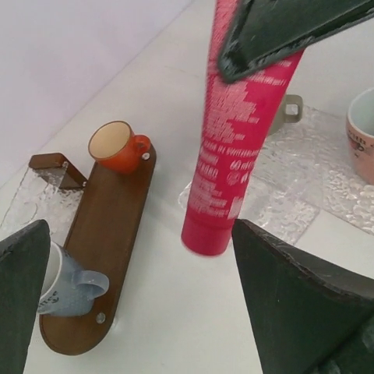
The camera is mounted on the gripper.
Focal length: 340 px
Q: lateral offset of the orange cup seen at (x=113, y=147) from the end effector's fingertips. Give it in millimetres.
left by 39
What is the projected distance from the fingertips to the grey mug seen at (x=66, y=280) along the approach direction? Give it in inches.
2.2
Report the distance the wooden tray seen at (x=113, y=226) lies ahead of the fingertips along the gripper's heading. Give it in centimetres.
16.0
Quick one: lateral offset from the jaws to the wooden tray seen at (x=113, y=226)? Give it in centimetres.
left by 3.8
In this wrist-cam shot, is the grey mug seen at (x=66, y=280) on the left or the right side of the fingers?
left
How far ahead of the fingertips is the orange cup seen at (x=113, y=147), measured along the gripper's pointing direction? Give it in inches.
9.6
